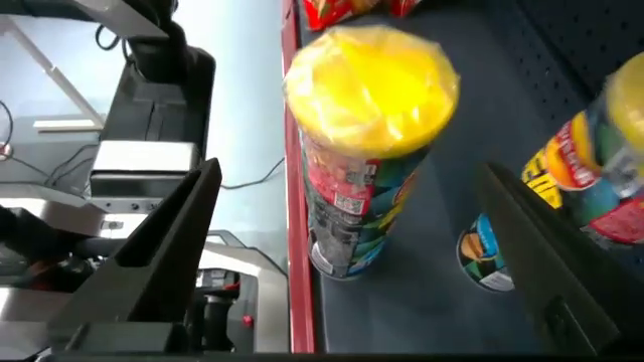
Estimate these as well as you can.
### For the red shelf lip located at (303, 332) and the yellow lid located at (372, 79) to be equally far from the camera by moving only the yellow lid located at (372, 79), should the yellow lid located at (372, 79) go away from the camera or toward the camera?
away from the camera

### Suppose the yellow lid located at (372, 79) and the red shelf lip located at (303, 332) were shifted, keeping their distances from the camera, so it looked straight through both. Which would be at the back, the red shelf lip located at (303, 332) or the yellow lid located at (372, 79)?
the red shelf lip

